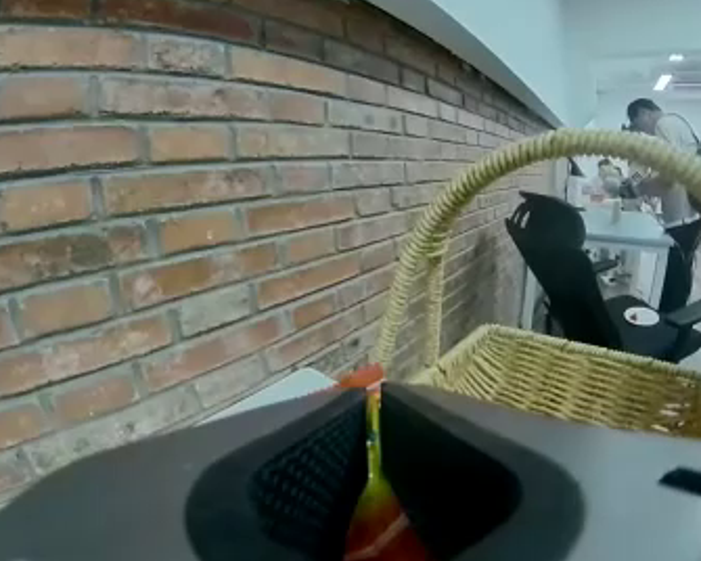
1. For this image, determine the depth of the wicker basket at pixel <572, 377>.
about 17.6 cm
2. Not the pixel distance, the real one: how far is the spot at pixel <448, 325> from the spot at pixel <189, 21>?
about 101.7 cm
